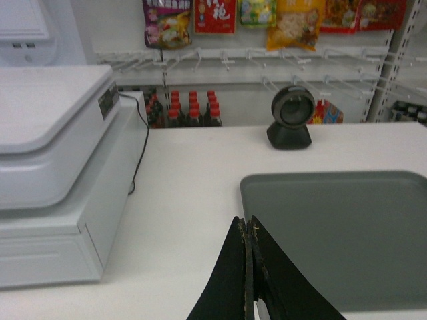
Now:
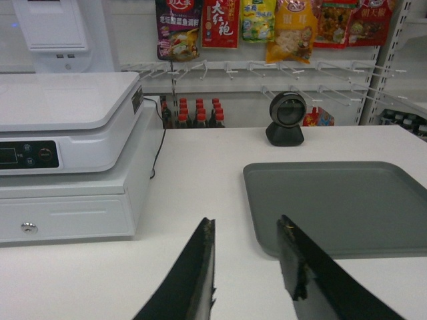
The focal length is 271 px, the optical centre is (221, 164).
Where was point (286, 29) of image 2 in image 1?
[289, 11]
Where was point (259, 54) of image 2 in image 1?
[259, 40]
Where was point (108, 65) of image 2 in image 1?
[78, 56]
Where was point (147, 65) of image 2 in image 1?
[134, 53]
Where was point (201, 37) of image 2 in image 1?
[194, 22]
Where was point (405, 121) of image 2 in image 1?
[420, 115]
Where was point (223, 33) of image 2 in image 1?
[219, 17]
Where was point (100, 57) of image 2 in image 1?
[68, 47]
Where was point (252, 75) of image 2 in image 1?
[251, 64]
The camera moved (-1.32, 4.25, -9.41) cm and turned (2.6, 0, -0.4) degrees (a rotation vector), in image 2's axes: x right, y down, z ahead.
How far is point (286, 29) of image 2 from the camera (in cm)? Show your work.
Match in image 1: (289, 11)
Lens distortion: small
Corrected for the turn = (289, 11) rotated by (-2.6, 0, 0.4) degrees = (288, 27)
Disparity in x = 288 − 286 = 2 px, too small to triangulate
Depth ≈ 102.7 cm
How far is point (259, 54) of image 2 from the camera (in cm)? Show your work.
Match in image 1: (259, 40)
Lens distortion: small
Corrected for the turn = (259, 40) rotated by (-2.6, 0, 0.4) degrees = (259, 55)
Disparity in y = 55 − 54 = 1 px, too small to triangulate
Depth ≈ 110.3 cm
